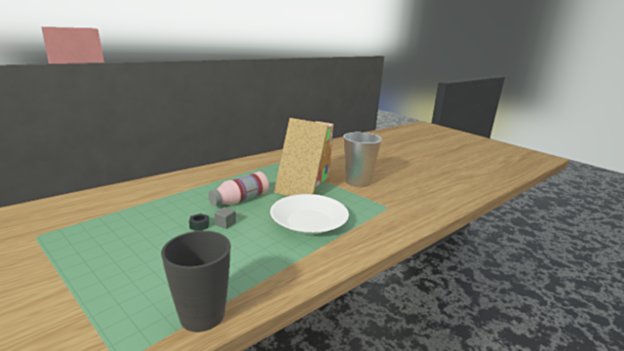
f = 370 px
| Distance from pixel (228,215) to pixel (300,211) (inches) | 5.7 in |
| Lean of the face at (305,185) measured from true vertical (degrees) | 24 degrees |
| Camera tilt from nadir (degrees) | 67 degrees |
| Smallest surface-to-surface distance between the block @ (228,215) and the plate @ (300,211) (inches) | 2.5 in |
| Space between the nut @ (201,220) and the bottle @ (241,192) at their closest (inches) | 1.6 in |
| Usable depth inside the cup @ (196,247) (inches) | 3.8 in |
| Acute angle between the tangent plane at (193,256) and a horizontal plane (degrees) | 84 degrees |
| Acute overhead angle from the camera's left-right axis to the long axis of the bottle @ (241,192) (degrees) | 46 degrees |
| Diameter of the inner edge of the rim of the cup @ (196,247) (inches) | 2.8 in |
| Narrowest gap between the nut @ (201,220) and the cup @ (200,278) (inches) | 6.9 in |
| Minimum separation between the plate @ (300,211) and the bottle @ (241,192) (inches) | 2.4 in |
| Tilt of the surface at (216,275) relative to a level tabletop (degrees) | 85 degrees |
